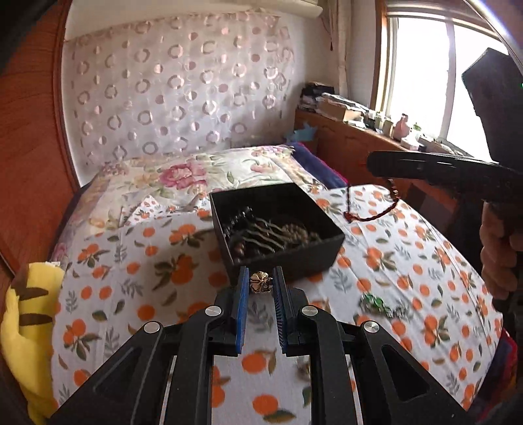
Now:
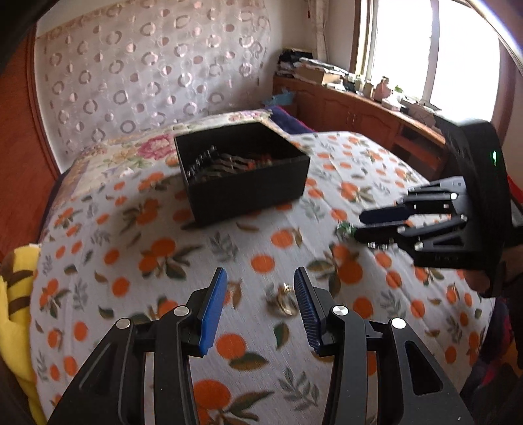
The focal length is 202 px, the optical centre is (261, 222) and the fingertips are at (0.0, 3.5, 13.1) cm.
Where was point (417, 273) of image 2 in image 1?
[426, 337]
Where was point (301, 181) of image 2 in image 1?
[333, 255]
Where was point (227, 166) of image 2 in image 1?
[263, 232]
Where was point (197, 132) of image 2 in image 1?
[232, 190]
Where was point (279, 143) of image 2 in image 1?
[314, 212]
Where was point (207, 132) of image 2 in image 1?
[242, 191]
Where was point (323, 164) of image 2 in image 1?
[350, 227]
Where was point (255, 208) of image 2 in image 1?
[289, 279]
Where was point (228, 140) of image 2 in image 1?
[263, 201]
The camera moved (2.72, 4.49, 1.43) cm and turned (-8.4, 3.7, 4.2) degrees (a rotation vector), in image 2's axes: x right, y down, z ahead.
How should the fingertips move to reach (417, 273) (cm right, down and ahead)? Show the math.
Same point in image 1: (426, 337)
Lens distortion: too large to triangulate
Estimated depth ≈ 16.6 cm
Right of the camera ≈ 17.1 cm
Down from the camera ≈ 5.5 cm
From the fingertips = (right, down, depth) - fingertips = (17.1, 5.5, 16.6) - (0.0, 3.5, 13.1) = (17.1, 2.0, 3.5) cm
Between the fingers? no
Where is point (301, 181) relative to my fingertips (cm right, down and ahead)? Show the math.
Same point in image 1: (333, 255)
Lens distortion: too large to triangulate
Estimated depth ≈ 21.6 cm
Right of the camera ≈ 4.4 cm
Down from the camera ≈ -4.5 cm
From the fingertips = (right, down, depth) - fingertips = (4.4, -4.5, 21.6) - (0.0, 3.5, 13.1) = (4.4, -8.0, 8.5) cm
Between the fingers? no
